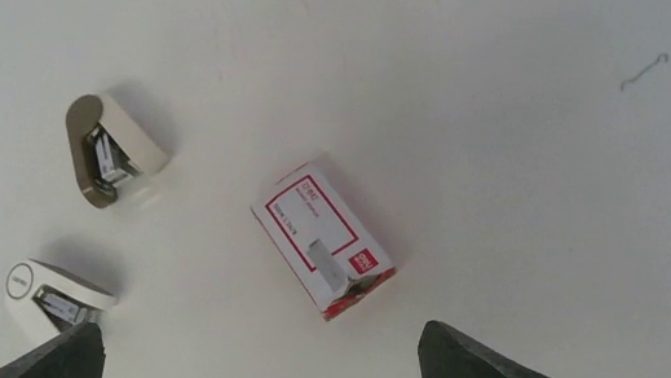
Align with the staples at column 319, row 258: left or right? Right.
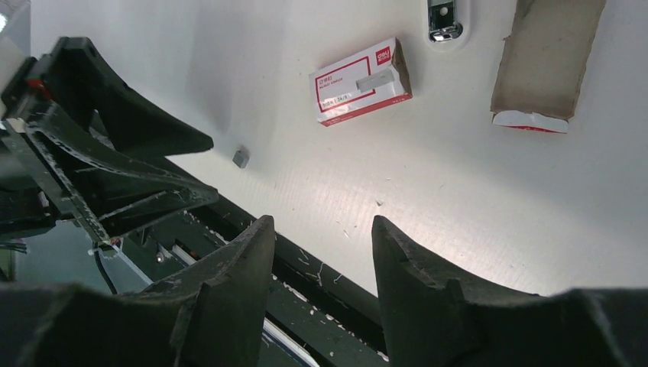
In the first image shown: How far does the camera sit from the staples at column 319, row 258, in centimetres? Approx. 25.1 centimeters.
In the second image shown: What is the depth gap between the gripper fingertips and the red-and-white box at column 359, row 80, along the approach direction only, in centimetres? Approx. 10.8 centimeters.
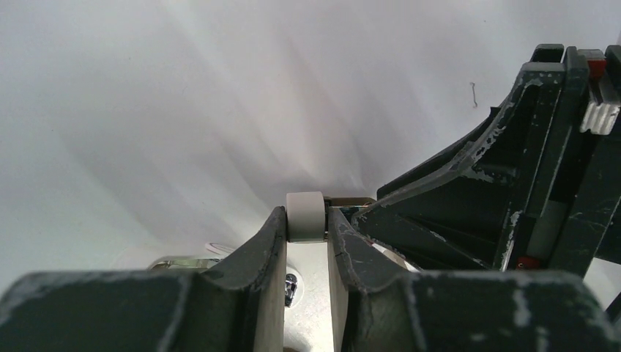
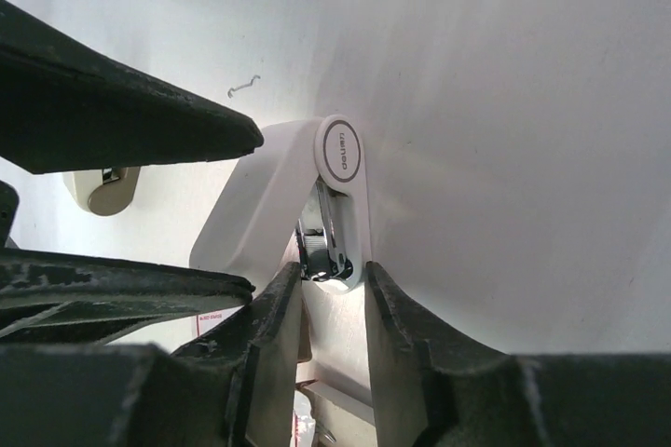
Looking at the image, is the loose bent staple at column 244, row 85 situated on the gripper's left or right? Left.
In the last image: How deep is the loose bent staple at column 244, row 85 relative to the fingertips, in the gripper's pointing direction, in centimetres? Approx. 8.1 centimeters.
